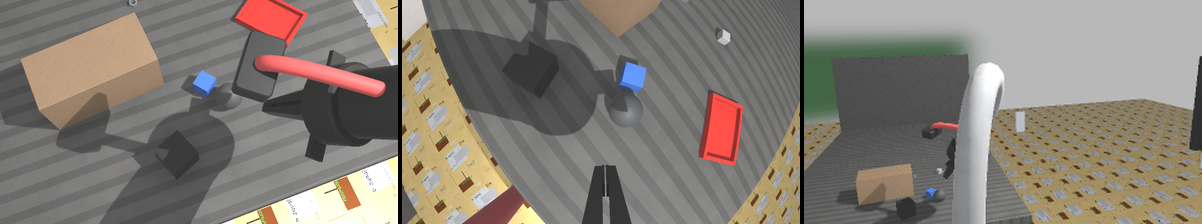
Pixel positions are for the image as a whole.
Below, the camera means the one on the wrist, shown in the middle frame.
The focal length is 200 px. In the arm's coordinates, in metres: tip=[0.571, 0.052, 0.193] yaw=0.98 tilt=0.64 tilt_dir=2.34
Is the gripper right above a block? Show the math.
Block: at (631, 77)
Where the gripper would land, going straight down: (590, 157)
Offset right in the picture ≈ 0.047 m
Offset up in the picture ≈ 0.091 m
Picture right, in the arm's axes = (cos(yaw), sin(yaw)) = (cos(0.98), sin(0.98)) = (0.557, 0.830)
Picture up, in the arm's axes = (-sin(yaw), cos(yaw)) = (-0.830, 0.557)
Move = offset right · picture right + offset up · picture up = 0.047 · (0.557, 0.830) + 0.091 · (-0.830, 0.557) = (-0.049, 0.090) m
New position = tip + move = (0.571, 0.052) + (-0.049, 0.090) = (0.522, 0.142) m
Distance to move = √((-0.049)² + 0.090²) = 0.102 m
Lined up (within 0.02 m)? 0.102 ≥ 0.02, so no
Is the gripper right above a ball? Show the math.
Ball: at (625, 109)
Where the gripper would land, going straight down: (590, 157)
Offset right in the picture ≈ 0.034 m
Offset up in the picture ≈ 0.052 m
Picture right, in the arm's axes = (cos(yaw), sin(yaw)) = (cos(0.98), sin(0.98)) = (0.557, 0.830)
Picture up, in the arm's axes = (-sin(yaw), cos(yaw)) = (-0.830, 0.557)
Move = offset right · picture right + offset up · picture up = 0.034 · (0.557, 0.830) + 0.052 · (-0.830, 0.557) = (-0.024, 0.057) m
New position = tip + move = (0.571, 0.052) + (-0.024, 0.057) = (0.547, 0.109) m
Distance to move = √((-0.024)² + 0.057²) = 0.062 m
Lined up (within 0.02 m)? 0.062 ≥ 0.02, so no
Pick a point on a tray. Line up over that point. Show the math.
Tray: at (721, 130)
Where the gripper would land, going straight down: (590, 157)
Offset right in the picture ≈ 0.196 m
Offset up in the picture ≈ 0.024 m
Picture right, in the arm's axes = (cos(yaw), sin(yaw)) = (cos(0.98), sin(0.98)) = (0.557, 0.830)
Picture up, in the arm's axes = (-sin(yaw), cos(yaw)) = (-0.830, 0.557)
Move = offset right · picture right + offset up · picture up = 0.196 · (0.557, 0.830) + 0.024 · (-0.830, 0.557) = (0.089, 0.176) m
New position = tip + move = (0.571, 0.052) + (0.089, 0.176) = (0.660, 0.228) m
Distance to move = √(0.089² + 0.176²) = 0.197 m
Already lined up (within 0.02 m)? 0.197 ≥ 0.02, so no
